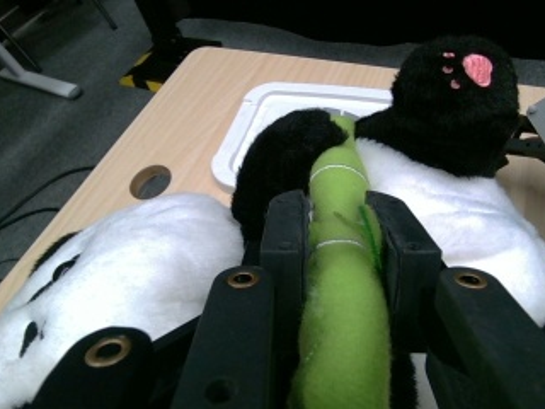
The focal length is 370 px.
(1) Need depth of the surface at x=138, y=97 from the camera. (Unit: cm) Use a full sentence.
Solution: The camera sees the surface at x=138, y=97 at a depth of 159.5 centimeters.
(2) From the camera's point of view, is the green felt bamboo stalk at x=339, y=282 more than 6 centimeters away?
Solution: yes
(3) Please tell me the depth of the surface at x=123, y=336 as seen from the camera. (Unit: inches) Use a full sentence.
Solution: The surface at x=123, y=336 lies at roughly 2.5 inches from the camera.
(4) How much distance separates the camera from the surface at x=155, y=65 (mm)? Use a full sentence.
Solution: The range from the camera to the surface at x=155, y=65 is 1688 millimeters.
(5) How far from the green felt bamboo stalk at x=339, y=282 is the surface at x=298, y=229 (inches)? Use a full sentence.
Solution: Measured in 3D, the distance from the surface at x=298, y=229 to the green felt bamboo stalk at x=339, y=282 is 0.6 inches.
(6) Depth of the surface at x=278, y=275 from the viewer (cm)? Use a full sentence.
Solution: The surface at x=278, y=275 lies at roughly 7.7 centimeters from the camera.
